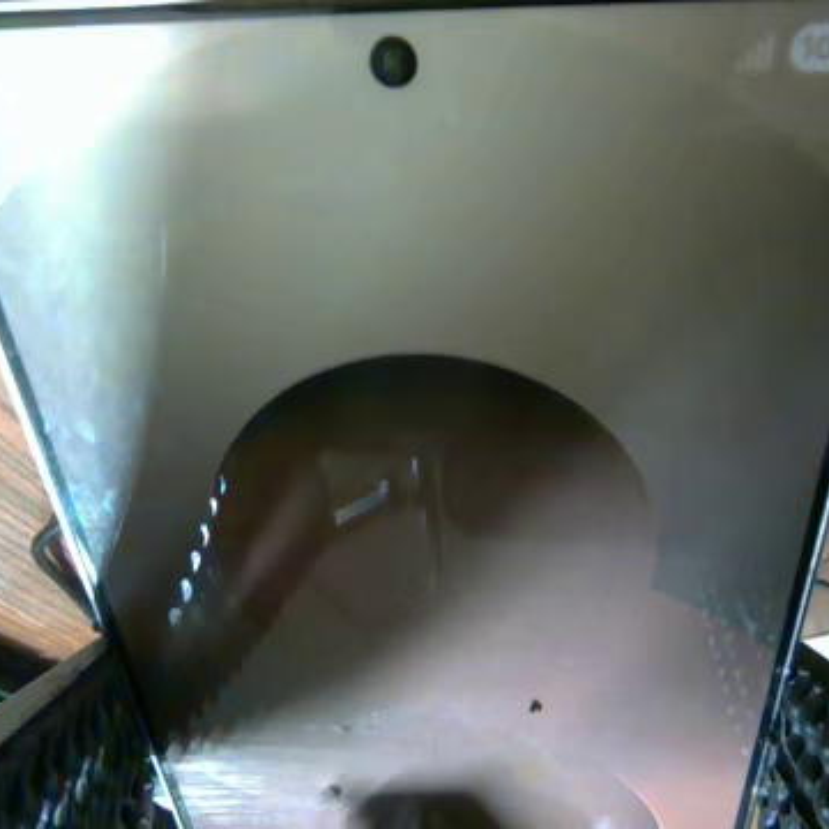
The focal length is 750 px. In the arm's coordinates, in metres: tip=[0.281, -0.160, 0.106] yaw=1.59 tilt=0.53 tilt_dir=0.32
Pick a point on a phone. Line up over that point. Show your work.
Phone: pixel (429, 263)
Going straight down, the gripper lands at: (462, 680)
Gap right in the picture ~ 0.000 m
Gap up in the picture ~ 0.049 m
Picture right, in the arm's axes = (cos(yaw), sin(yaw)) = (cos(1.59), sin(1.59)) = (-0.019, 1.000)
Picture up, in the arm's axes = (-sin(yaw), cos(yaw)) = (-1.000, -0.019)
Move = gap right * picture right + gap up * picture up = 0.000 * (-0.019, 1.000) + 0.049 * (-1.000, -0.019) = (-0.049, -0.001) m
New position = tip + move = (0.281, -0.160) + (-0.049, -0.001) = (0.232, -0.161) m
Length of the move = sqrt((-0.049)**2 + (-0.001)**2) = 0.049 m
Already lined up (within 0.02 m)? 0.049 >= 0.02, so no
